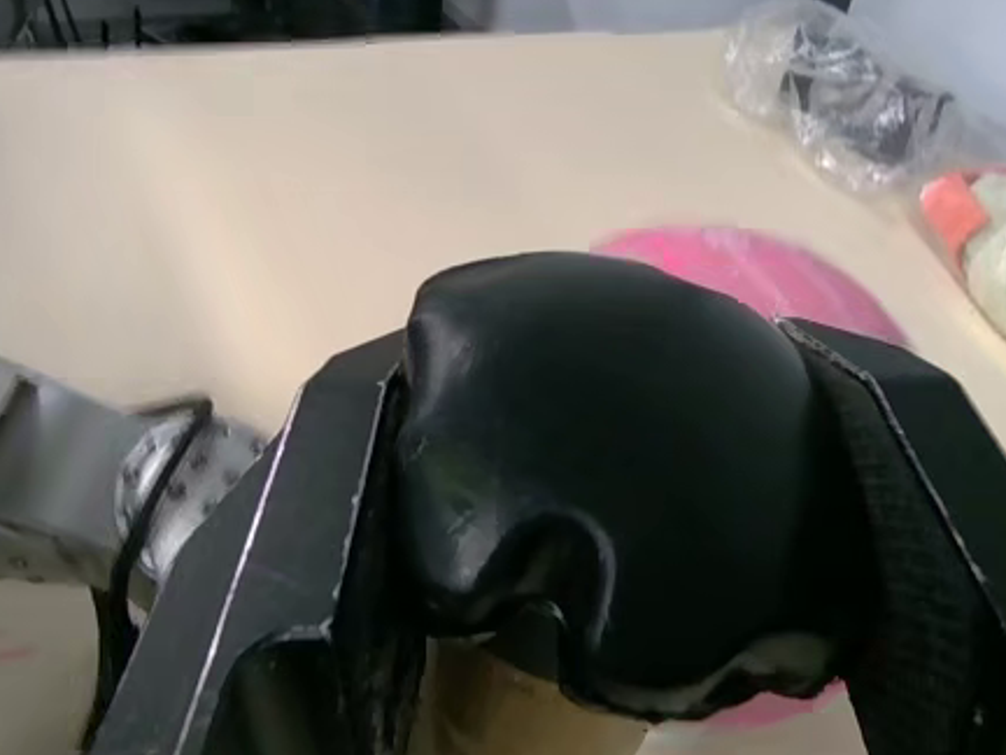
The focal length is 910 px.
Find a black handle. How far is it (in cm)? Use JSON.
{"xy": [608, 464], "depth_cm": 6.6}
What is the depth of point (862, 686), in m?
0.072
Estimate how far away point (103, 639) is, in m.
0.319
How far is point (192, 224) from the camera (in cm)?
57.4
